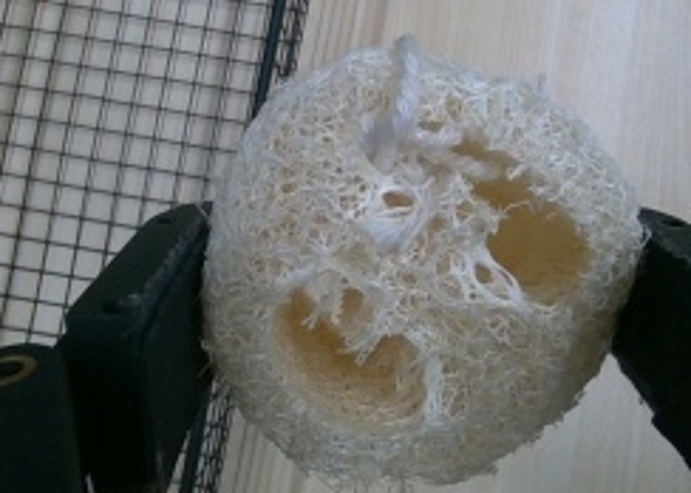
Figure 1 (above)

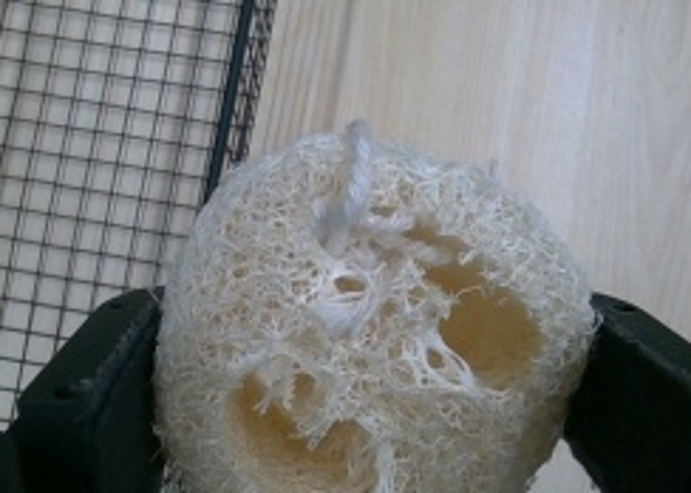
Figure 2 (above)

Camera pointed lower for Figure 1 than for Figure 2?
Yes.
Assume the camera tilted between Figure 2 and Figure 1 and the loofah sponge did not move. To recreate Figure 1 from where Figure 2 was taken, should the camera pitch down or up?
Down.
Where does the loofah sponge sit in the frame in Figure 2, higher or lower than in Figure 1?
Lower.
